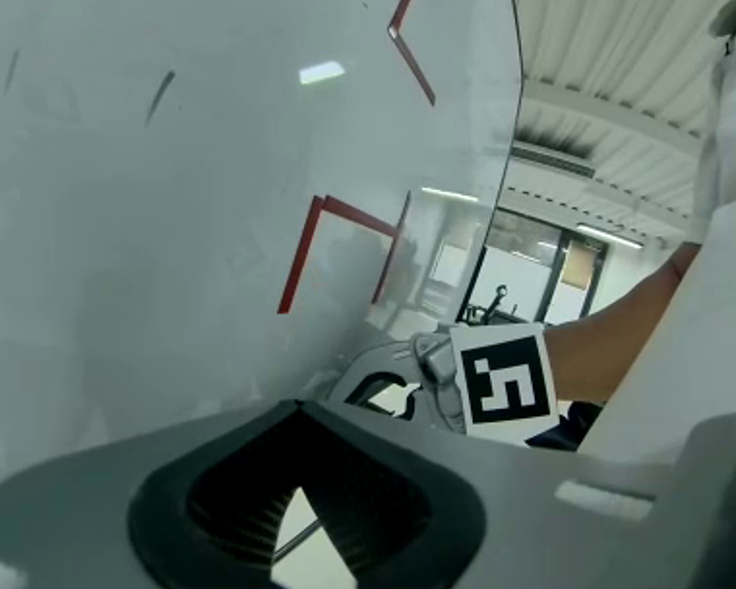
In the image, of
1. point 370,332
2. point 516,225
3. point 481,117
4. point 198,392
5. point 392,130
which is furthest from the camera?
point 516,225

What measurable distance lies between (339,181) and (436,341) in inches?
5.68

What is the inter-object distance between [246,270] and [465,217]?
19.59 inches

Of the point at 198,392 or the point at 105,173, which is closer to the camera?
the point at 105,173

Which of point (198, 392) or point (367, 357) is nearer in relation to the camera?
point (198, 392)

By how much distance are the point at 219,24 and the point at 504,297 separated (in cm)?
459.2

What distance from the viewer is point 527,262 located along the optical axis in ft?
13.23

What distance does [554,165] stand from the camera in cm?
313.6

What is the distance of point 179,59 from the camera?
0.243 feet

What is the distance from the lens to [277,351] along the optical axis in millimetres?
203

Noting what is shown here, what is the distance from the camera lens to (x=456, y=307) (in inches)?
32.44

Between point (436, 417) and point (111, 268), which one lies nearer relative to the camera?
point (111, 268)

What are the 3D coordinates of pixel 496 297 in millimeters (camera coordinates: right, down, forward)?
(1825, 59, 4151)

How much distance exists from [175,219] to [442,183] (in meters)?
0.35

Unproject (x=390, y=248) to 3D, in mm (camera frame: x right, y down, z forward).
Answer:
(23, -46, 302)

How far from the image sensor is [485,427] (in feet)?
0.64

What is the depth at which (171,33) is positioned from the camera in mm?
67

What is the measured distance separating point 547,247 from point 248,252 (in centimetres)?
459.6

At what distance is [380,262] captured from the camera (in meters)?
0.29

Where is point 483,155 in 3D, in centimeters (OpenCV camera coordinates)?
(23.4, -26.2, 53.5)

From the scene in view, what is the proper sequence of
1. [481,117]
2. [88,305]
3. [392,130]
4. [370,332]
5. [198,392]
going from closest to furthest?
[88,305] < [198,392] < [392,130] < [370,332] < [481,117]

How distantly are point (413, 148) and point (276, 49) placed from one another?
0.18 metres

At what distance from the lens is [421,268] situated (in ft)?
1.38
